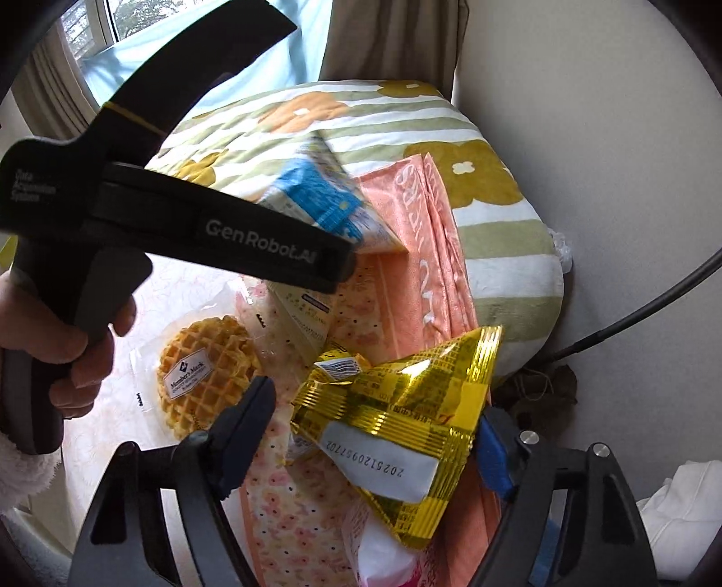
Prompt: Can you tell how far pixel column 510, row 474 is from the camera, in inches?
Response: I'd say 2.3 inches.

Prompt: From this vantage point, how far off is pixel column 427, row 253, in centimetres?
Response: About 16.0 centimetres from the camera.

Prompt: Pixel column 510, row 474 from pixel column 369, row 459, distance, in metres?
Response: About 0.049 metres apart.

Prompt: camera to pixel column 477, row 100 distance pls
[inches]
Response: Roughly 27.0 inches.

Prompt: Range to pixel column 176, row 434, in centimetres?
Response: The camera is 12.9 centimetres from pixel column 176, row 434.

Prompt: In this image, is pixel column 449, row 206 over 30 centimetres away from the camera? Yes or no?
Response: no

